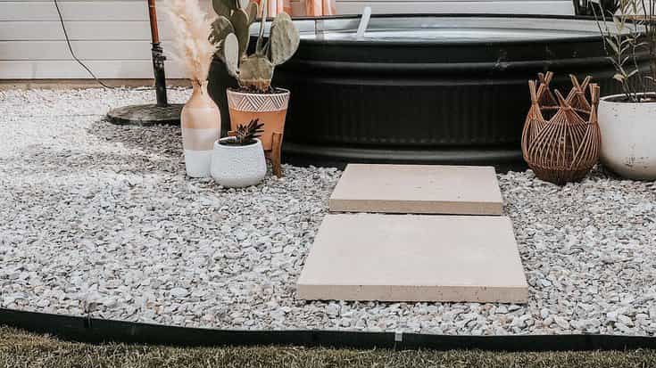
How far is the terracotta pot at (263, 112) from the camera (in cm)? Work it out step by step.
Edges: (268, 91), (268, 154)
True size ≈ 27.2 cm
Apparent size = 154 - 91 = 63 px
Focal length ≈ 800 px
Distance from the camera = focal length · true size / apparent size = 800 · 27.2 / 63 = 345.4 cm
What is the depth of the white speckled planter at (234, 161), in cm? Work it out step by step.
Edges: (210, 164), (266, 164)
True size ≈ 23.6 cm
Apparent size = 266 - 210 = 56 px
Distance from the camera = focal length · true size / apparent size = 800 · 23.6 / 56 = 337.1 cm
